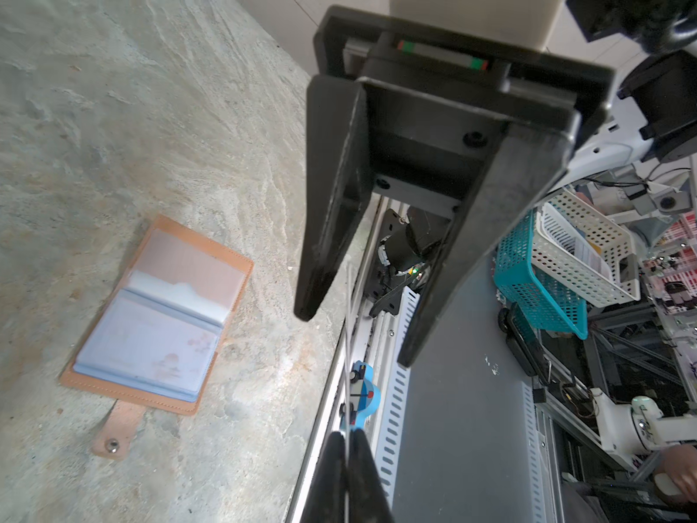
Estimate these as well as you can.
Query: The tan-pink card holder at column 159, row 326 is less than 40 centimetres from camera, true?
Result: yes
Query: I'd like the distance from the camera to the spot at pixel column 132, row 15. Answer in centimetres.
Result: about 39.0 centimetres
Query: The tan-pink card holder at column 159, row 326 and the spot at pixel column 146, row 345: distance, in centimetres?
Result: about 1.9 centimetres
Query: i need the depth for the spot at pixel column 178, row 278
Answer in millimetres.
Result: about 299 millimetres
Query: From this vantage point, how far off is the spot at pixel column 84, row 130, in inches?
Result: about 11.8 inches
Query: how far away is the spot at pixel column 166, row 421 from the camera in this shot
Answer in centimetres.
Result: about 24.8 centimetres
